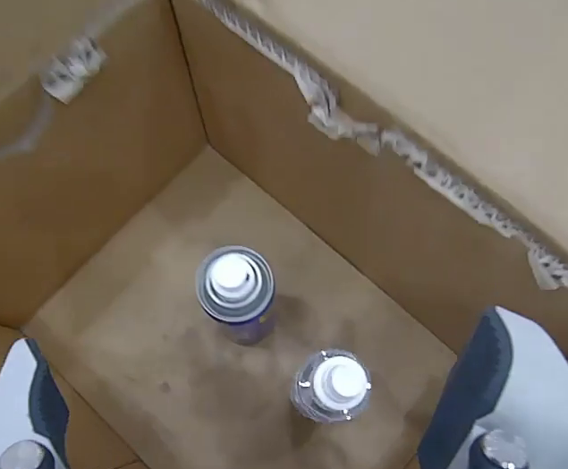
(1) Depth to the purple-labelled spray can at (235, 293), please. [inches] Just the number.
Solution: 8.5
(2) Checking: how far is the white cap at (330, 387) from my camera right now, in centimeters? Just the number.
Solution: 19.1
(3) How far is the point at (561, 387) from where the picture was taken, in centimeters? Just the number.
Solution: 7.7
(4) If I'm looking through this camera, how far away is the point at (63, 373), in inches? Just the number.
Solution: 12.3
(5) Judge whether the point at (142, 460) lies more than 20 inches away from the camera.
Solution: No
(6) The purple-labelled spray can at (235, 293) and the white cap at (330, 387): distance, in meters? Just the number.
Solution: 0.065
